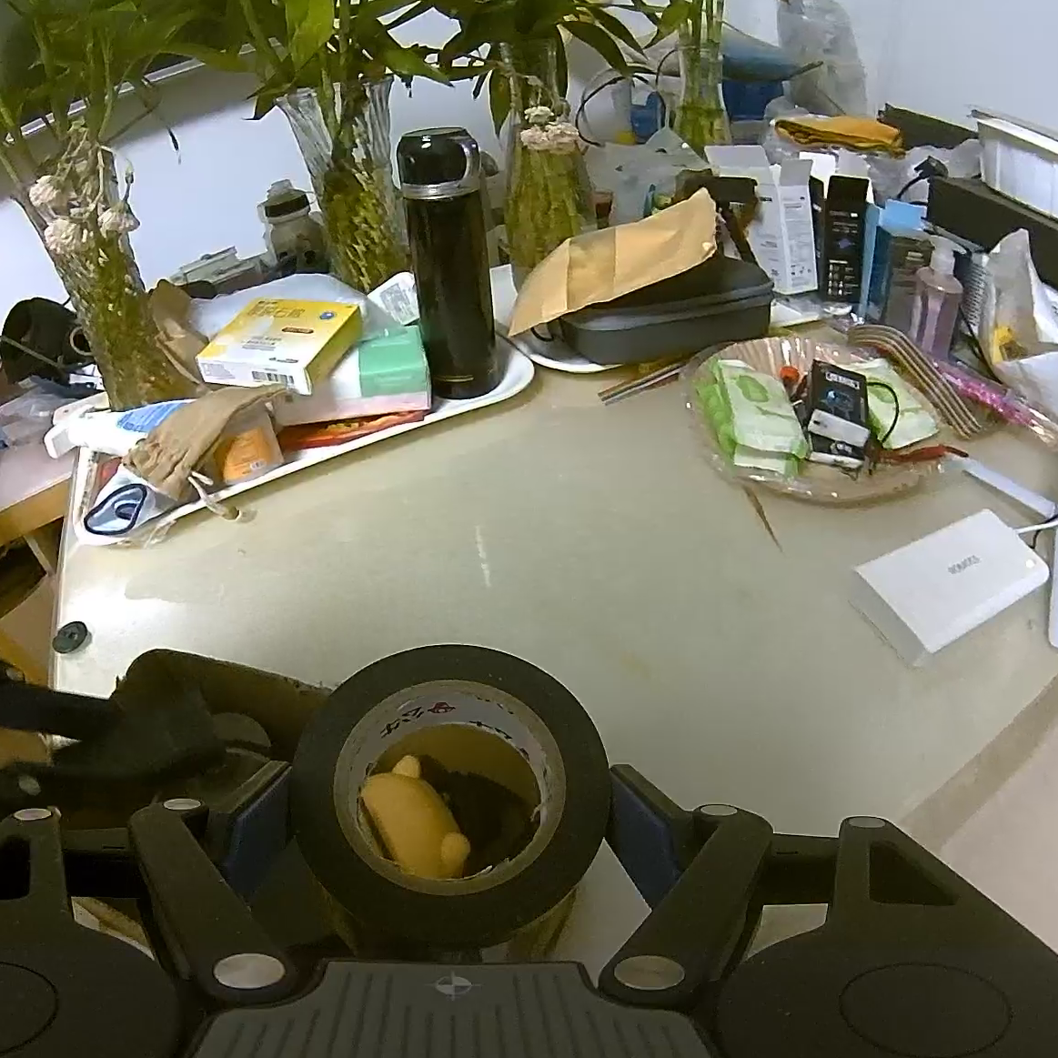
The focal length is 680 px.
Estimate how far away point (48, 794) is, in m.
0.188
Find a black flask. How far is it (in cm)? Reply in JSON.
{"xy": [438, 160], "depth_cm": 43.7}
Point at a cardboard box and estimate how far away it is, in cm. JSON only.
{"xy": [280, 340], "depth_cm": 52.4}
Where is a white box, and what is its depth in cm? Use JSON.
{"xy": [948, 583], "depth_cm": 35.4}
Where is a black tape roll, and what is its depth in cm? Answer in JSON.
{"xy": [402, 694], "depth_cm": 13.9}
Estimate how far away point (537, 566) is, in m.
0.448
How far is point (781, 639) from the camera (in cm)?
37.8
